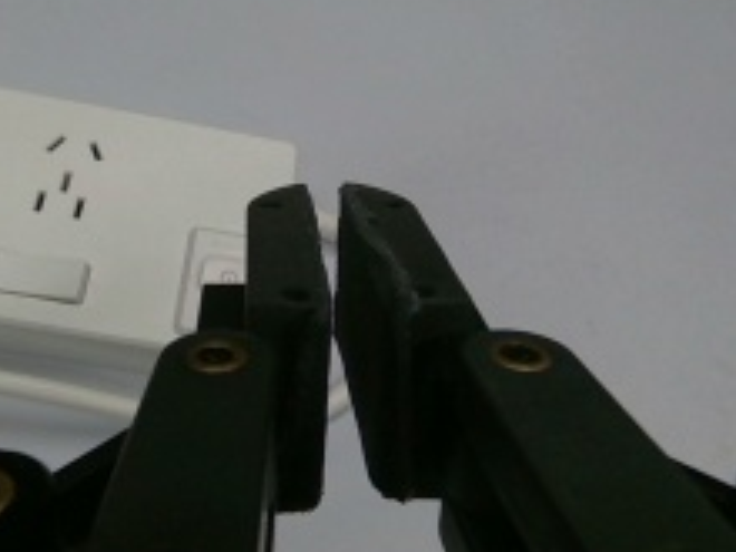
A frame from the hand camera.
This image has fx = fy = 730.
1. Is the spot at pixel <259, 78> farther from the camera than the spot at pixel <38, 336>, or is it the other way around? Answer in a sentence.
Looking at the spot at pixel <259, 78> and the spot at pixel <38, 336>, the one further back is the spot at pixel <259, 78>.
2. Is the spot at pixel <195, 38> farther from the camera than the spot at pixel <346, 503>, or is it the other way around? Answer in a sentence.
Looking at the spot at pixel <195, 38> and the spot at pixel <346, 503>, the one further back is the spot at pixel <195, 38>.
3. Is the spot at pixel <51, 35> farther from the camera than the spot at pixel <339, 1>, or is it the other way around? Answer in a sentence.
Looking at the spot at pixel <51, 35> and the spot at pixel <339, 1>, the one further back is the spot at pixel <339, 1>.
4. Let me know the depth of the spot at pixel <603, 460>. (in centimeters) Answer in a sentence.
Along the camera's viewing axis, the spot at pixel <603, 460> is 6.3 cm out.
